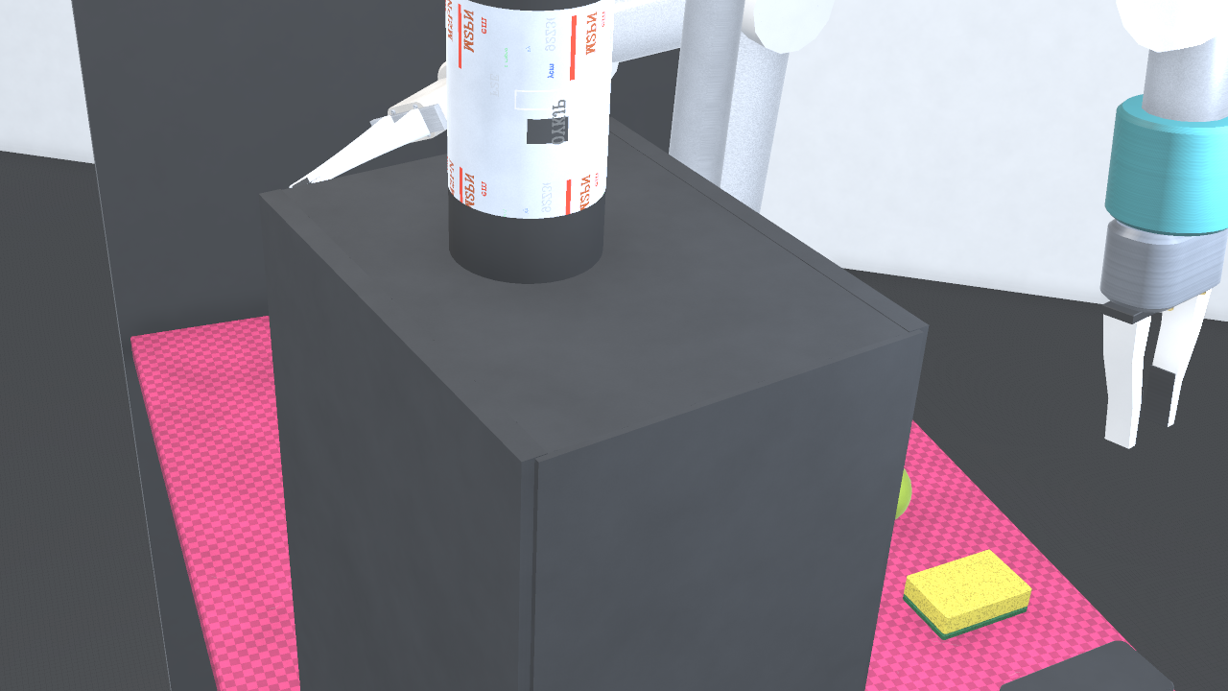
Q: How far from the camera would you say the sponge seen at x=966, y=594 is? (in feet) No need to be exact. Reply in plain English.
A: Measured from the camera, the sponge seen at x=966, y=594 is 4 feet away.
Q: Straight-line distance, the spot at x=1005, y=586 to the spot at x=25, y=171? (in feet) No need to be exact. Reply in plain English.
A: distance from the spot at x=1005, y=586 to the spot at x=25, y=171 is roughly 11 feet
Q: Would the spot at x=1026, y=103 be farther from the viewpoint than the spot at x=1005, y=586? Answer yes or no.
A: Yes.
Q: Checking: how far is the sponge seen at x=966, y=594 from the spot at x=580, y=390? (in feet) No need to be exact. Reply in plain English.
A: The 3D distance between the sponge seen at x=966, y=594 and the spot at x=580, y=390 comes to 2 feet.
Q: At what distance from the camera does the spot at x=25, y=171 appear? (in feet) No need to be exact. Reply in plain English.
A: Looking through the camera, the spot at x=25, y=171 is about 14 feet away.
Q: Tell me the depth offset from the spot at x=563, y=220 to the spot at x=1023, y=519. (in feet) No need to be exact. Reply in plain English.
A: The front-to-back separation from the spot at x=563, y=220 back to the spot at x=1023, y=519 is 7 feet.
